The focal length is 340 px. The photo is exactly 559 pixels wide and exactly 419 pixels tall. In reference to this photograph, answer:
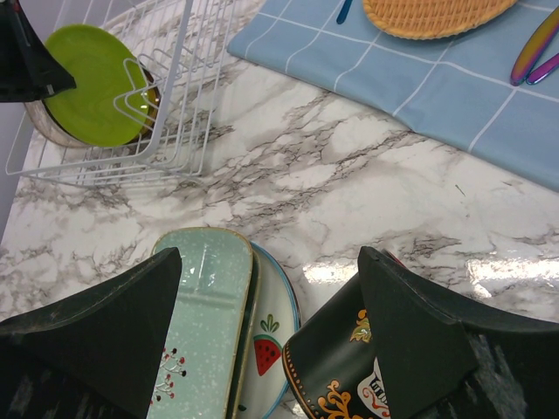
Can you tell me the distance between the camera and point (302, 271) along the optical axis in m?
0.360

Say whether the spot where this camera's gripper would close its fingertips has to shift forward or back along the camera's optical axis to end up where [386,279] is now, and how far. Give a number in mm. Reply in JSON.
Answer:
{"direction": "back", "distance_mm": 41}

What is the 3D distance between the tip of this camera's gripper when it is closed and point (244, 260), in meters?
0.186

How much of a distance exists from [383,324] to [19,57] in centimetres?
39.4

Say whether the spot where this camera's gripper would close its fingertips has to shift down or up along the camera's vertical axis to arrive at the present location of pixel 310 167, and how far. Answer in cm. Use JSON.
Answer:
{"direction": "up", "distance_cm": 7.0}

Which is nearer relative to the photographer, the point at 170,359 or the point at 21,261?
the point at 170,359

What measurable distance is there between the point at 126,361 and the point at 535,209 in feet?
1.042

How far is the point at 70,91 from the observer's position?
0.457 meters

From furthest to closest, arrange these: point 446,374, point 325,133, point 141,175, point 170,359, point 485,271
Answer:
point 141,175, point 325,133, point 170,359, point 485,271, point 446,374

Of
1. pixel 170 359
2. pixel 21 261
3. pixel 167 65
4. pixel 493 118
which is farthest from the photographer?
pixel 21 261

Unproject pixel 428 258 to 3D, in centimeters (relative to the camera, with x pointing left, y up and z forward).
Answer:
(-13.2, -4.3, 30.8)

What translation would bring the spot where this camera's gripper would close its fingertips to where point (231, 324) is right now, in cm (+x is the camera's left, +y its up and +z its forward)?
(4.1, -8.8, 17.5)

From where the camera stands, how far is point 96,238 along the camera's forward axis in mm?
536

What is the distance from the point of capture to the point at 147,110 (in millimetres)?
525

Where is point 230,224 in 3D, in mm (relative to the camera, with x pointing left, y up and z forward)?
(63, -17, 422)

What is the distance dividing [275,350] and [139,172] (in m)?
0.355

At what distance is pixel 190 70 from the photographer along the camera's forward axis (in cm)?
51.5

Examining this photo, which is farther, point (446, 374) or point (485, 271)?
point (485, 271)

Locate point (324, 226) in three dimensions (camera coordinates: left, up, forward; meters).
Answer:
(-0.045, -0.016, 0.364)

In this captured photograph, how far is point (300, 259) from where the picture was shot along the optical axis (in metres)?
0.366

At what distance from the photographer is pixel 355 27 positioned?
41.8 cm

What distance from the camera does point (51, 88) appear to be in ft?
1.155

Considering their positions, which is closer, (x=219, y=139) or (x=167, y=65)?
(x=219, y=139)

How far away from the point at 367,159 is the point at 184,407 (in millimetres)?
306

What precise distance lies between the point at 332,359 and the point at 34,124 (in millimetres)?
527

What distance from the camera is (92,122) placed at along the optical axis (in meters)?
0.480

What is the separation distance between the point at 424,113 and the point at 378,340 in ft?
0.940
